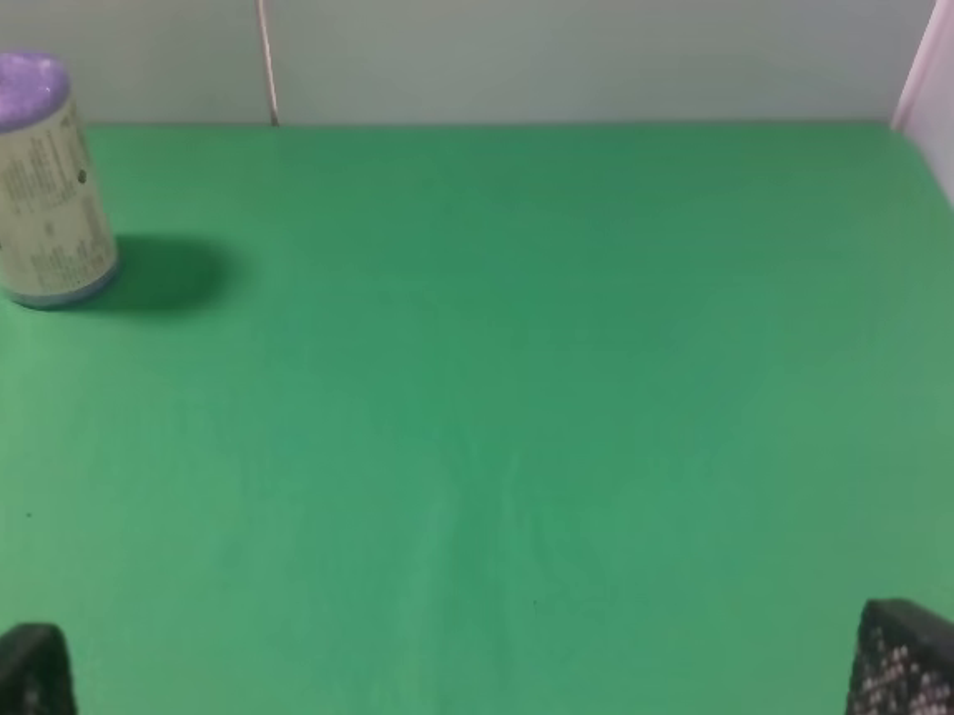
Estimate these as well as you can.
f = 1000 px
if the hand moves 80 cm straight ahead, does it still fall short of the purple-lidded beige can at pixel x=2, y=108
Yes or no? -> No.
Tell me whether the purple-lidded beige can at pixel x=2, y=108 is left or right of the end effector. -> Left.
